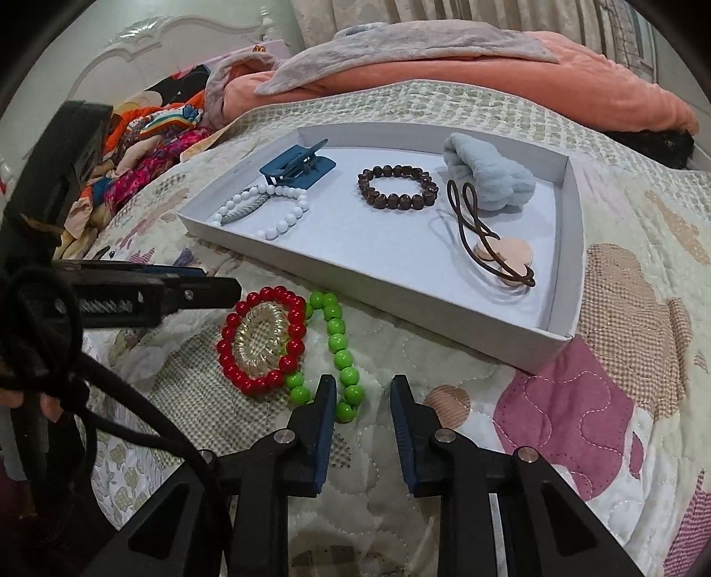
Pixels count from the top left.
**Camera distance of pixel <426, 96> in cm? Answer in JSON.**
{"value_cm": 37.2}

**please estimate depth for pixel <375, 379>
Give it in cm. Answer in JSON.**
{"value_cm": 12.6}

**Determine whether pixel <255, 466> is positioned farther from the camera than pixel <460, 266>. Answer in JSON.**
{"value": false}

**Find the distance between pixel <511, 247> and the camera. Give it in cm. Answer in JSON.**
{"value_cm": 14.2}

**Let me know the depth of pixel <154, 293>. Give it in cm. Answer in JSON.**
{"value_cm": 8.7}

